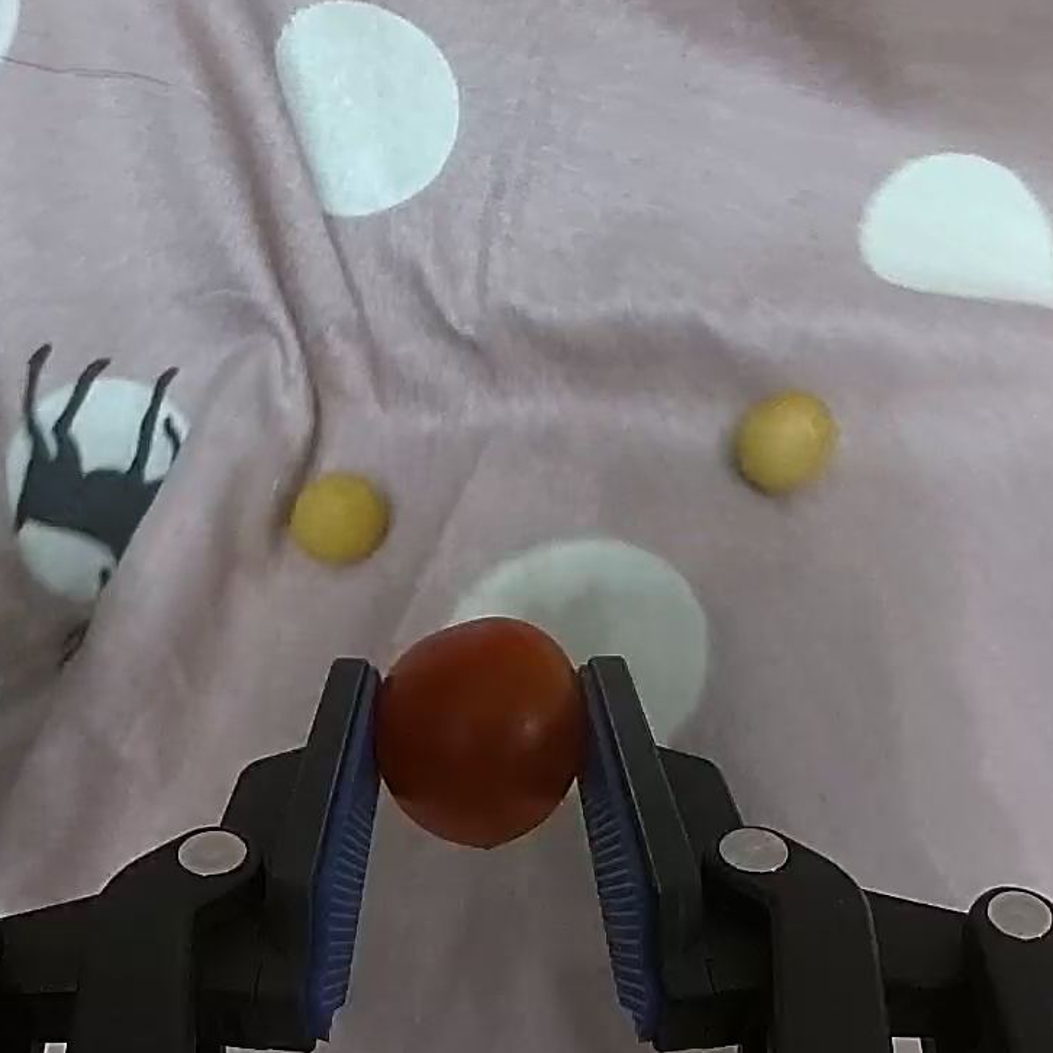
If the camera may only move in a straight line, which of the yellow-green fruit near (340,515) or the red tomato near (477,712) is the shorter trip to bump?
A) the red tomato
B) the yellow-green fruit
Answer: A) the red tomato
Scanning the photo bottom row first and moving up, which gets encountered earlier, the red tomato near (477,712) or the yellow-green fruit near (340,515)?
A) the yellow-green fruit
B) the red tomato
Answer: B) the red tomato
Does the red tomato near (477,712) fail to be farther from the lens than the yellow-green fruit near (340,515)?
A) no
B) yes
Answer: B) yes
Once the picture is rotated 180 degrees, which would have the larger top-origin y pixel value, the red tomato near (477,712) or the yellow-green fruit near (340,515)?
A) the red tomato
B) the yellow-green fruit
Answer: B) the yellow-green fruit
